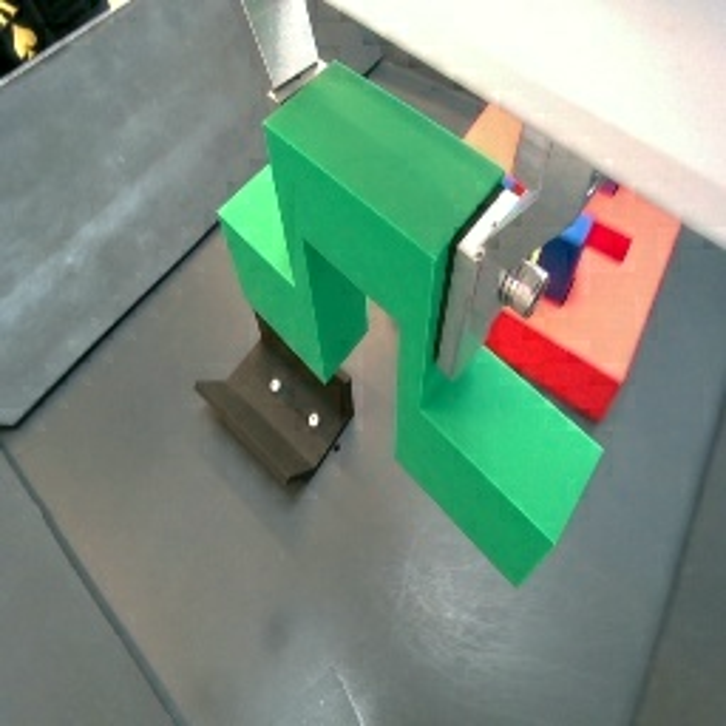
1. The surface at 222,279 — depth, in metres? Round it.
By my estimate, the surface at 222,279 is 0.52 m from the camera.
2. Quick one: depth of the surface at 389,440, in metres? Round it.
Relative to the camera, the surface at 389,440 sits at a depth of 0.41 m.
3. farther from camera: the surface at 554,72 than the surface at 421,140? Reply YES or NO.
NO
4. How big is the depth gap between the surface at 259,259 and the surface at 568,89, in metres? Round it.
Relative to the surface at 568,89, the surface at 259,259 is further back by 0.12 m.
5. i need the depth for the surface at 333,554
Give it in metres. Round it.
The z-distance from the camera to the surface at 333,554 is 0.37 m.
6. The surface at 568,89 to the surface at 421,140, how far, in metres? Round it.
The surface at 421,140 lies at a distance from the surface at 568,89 of about 0.06 m.
